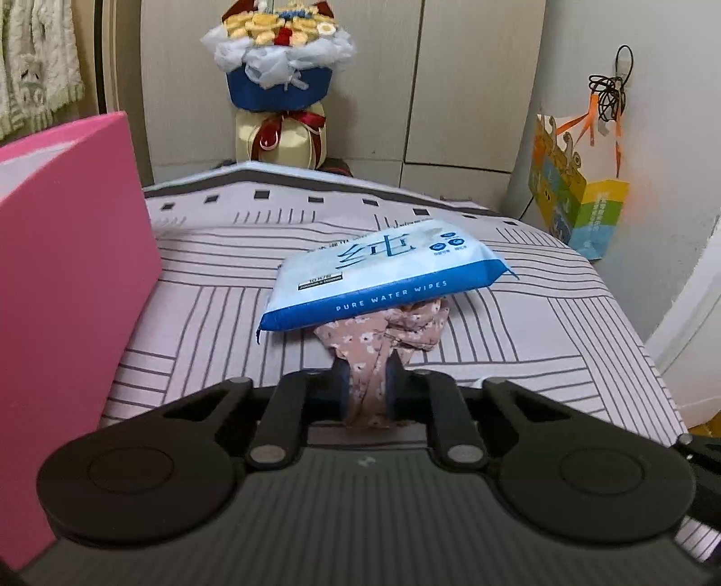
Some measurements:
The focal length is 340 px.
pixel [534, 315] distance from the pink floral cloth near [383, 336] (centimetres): 13
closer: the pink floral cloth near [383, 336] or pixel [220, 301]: pink floral cloth near [383, 336]
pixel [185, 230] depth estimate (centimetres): 25
